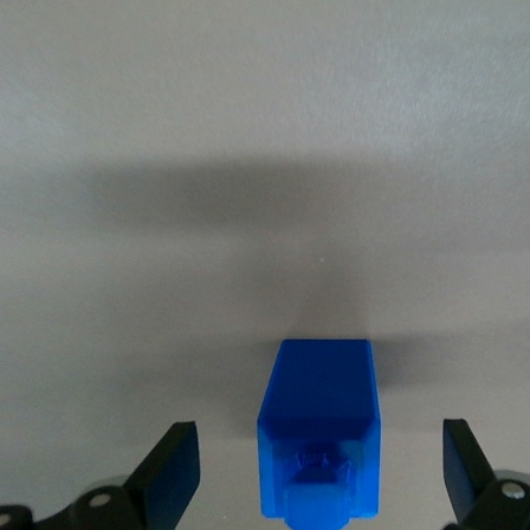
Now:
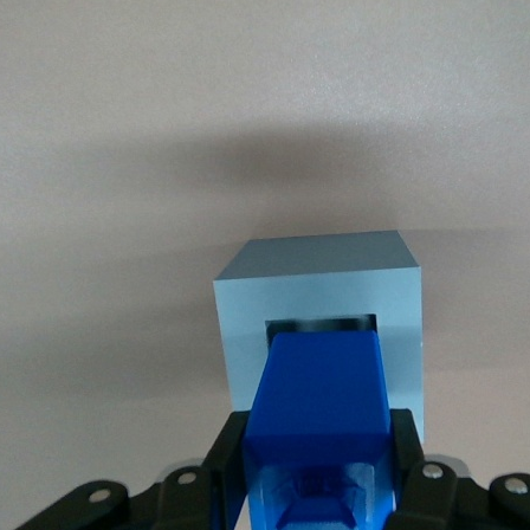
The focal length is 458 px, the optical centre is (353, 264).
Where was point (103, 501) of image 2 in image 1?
on the gripper
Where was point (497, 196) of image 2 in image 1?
out of view
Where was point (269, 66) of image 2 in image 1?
out of view
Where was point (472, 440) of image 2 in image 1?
out of view
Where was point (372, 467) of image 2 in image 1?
moved
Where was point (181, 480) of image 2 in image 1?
on the gripper
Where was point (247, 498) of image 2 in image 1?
on the gripper
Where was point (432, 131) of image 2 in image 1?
out of view
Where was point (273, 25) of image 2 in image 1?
out of view
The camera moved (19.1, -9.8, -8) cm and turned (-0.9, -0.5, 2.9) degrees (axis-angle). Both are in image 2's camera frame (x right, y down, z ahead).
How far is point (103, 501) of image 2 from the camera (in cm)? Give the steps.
In image 1: it moves with the camera, so can't triangulate
Estimated depth ≈ 9.9 cm
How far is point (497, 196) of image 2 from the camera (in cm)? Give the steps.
In image 1: out of view, so can't triangulate
Estimated depth ≈ 26.7 cm
